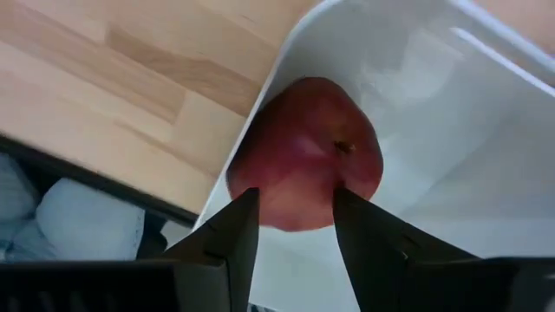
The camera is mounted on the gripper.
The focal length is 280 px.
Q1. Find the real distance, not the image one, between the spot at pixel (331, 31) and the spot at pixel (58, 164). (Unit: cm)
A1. ~20.5 cm

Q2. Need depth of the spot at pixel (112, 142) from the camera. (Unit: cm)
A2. Roughly 19.0 cm.

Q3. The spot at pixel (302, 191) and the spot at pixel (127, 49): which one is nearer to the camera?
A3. Pretty sure it's the spot at pixel (302, 191).

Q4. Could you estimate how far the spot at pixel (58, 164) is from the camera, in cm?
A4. Roughly 20.0 cm.

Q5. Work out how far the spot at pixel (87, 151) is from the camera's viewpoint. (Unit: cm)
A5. The depth is 19.7 cm.

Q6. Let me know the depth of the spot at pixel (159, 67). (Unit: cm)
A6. Maybe 15.3 cm.

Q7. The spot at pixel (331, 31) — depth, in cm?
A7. Roughly 13.4 cm.

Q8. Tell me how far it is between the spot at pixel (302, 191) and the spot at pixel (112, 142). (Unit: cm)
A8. Approximately 14.5 cm.

